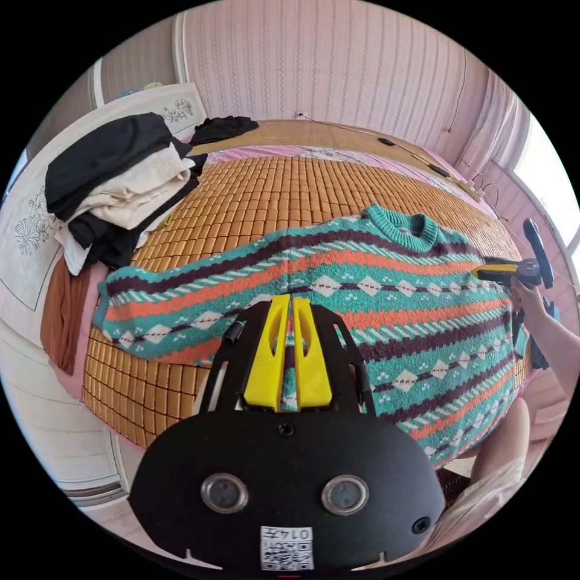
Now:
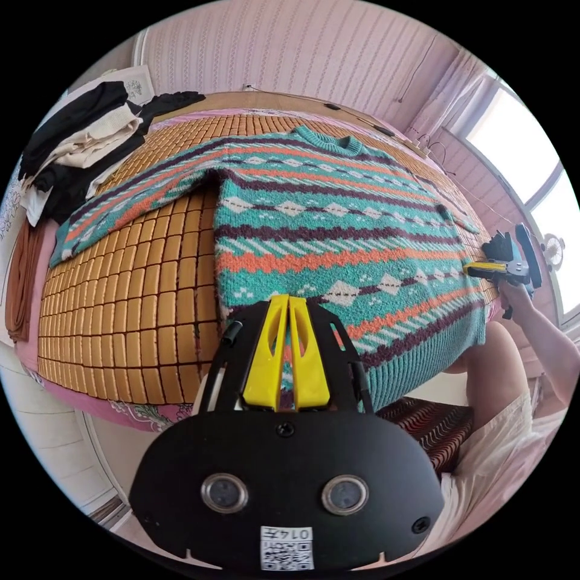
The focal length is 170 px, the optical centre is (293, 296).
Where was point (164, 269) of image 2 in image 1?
hidden
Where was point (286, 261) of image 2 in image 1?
hidden
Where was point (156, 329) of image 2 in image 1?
hidden
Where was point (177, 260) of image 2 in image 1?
hidden
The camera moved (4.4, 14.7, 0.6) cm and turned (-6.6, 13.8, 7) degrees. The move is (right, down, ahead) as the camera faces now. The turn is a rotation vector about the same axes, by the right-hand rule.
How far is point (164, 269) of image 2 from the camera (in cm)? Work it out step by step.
In image 1: hidden, so can't triangulate
Depth by eye ≈ 17.6 cm
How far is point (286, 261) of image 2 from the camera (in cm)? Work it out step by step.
In image 1: hidden, so can't triangulate
Depth by eye ≈ 19.5 cm
